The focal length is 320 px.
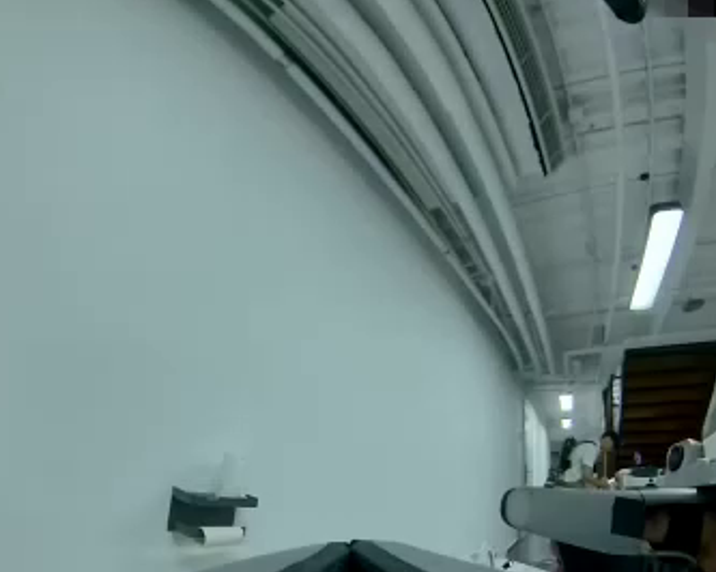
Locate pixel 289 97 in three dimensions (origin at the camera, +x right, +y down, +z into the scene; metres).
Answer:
(-0.283, -0.817, 1.358)

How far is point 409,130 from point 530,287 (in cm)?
154.3

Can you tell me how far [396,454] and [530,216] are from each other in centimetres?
202.5

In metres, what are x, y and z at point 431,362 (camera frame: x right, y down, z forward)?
(0.438, 0.441, 1.861)

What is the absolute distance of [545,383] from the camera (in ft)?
15.930

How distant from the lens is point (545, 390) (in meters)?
5.036

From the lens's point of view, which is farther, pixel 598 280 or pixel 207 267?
pixel 598 280

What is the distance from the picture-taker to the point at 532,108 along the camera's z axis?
1.450 metres

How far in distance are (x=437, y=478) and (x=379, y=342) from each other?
93.1cm

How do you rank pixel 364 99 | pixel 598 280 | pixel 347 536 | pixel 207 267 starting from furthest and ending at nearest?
1. pixel 598 280
2. pixel 364 99
3. pixel 347 536
4. pixel 207 267

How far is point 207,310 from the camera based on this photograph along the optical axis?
0.791 metres

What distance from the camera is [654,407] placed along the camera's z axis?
11.099 ft

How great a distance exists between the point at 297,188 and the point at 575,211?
2.110 meters

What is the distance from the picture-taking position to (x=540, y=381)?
489.9cm

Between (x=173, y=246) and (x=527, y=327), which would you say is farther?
(x=527, y=327)

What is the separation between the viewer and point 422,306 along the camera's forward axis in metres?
1.935

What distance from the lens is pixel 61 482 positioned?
393mm

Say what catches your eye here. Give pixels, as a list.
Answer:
- holder (207, 510)
